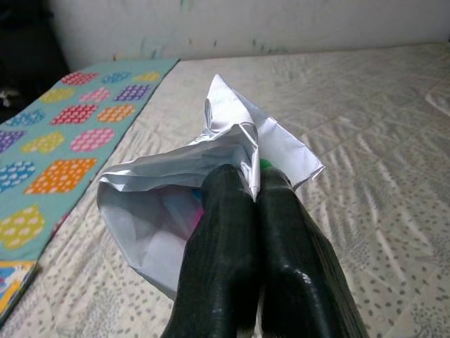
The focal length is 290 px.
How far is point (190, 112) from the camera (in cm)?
89.1
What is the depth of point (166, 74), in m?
1.19
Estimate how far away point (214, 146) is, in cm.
10.0
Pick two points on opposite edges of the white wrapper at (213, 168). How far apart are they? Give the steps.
True span ≈ 8.3 cm
Edges: (121, 249), (272, 118)
Span in pixels = √((272 − 121)² + (249 − 118)²) = 200 px
